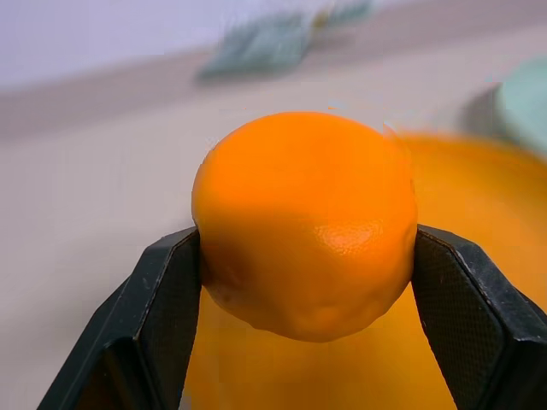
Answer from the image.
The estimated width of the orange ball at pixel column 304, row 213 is 5.7cm.
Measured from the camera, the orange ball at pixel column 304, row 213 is 7.8cm away.
